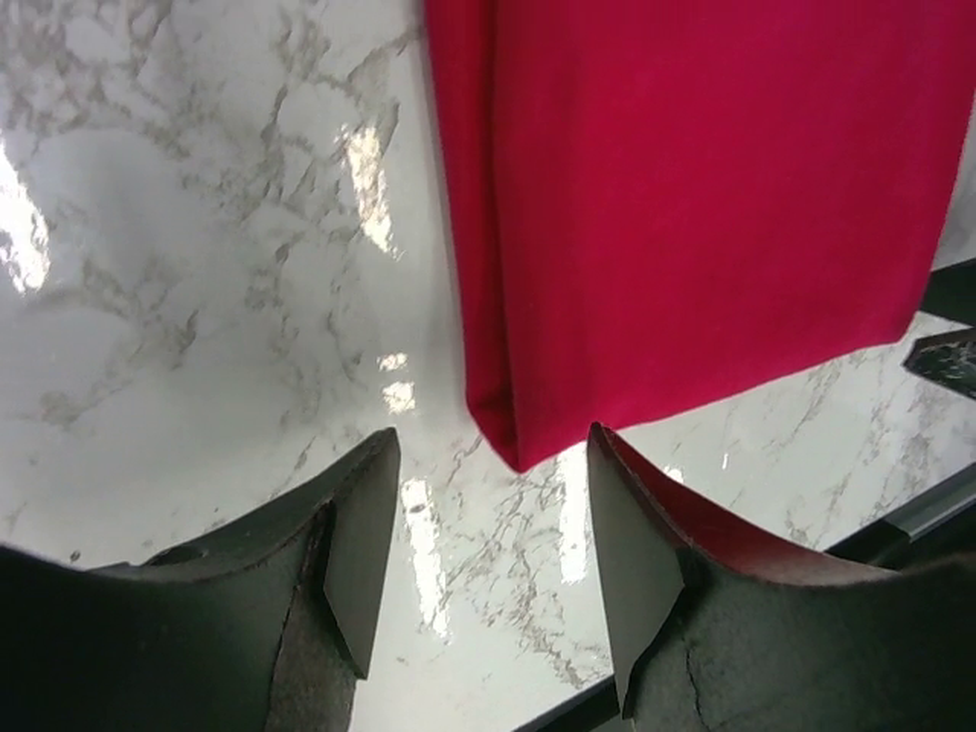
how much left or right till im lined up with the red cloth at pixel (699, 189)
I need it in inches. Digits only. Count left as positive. -2.4
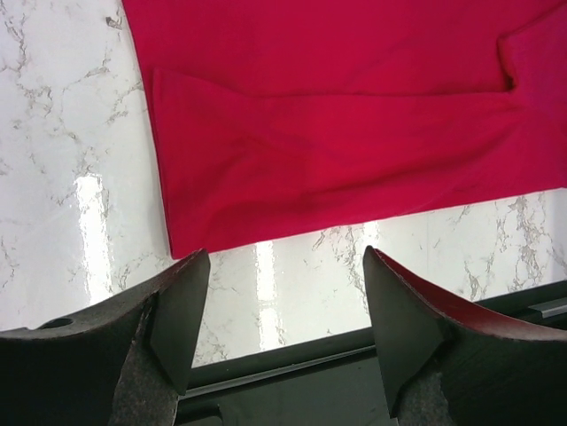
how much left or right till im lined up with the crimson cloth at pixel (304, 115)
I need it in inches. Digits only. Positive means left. -0.6
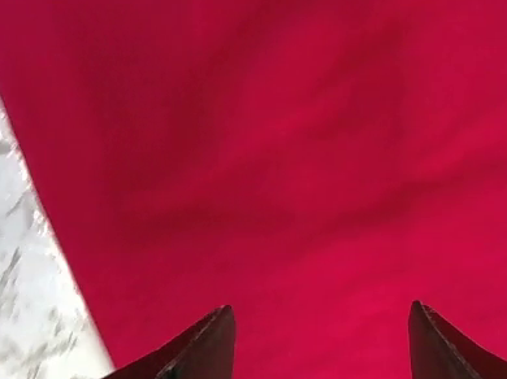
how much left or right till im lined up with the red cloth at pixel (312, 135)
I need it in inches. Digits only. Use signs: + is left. +0.1
